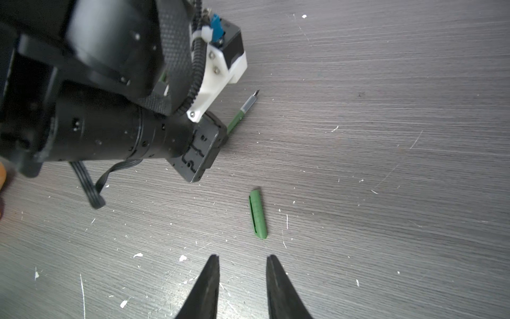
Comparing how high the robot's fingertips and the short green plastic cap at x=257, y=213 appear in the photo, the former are lower.
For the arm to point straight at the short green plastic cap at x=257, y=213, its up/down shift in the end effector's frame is 0.076 m down.
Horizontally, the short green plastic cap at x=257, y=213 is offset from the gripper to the right.
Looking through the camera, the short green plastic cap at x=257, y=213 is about 0.237 m away.
